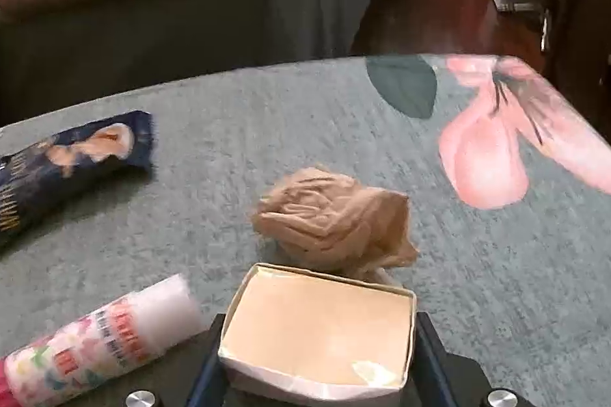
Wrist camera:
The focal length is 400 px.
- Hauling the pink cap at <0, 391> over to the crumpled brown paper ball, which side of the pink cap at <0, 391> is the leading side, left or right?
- right
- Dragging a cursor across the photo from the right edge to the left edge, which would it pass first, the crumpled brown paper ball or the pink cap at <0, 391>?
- the crumpled brown paper ball
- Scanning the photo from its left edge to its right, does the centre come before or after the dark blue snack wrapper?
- after
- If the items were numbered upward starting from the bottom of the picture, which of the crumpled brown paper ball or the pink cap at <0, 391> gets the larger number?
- the crumpled brown paper ball
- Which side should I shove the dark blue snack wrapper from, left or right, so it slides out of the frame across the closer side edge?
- right
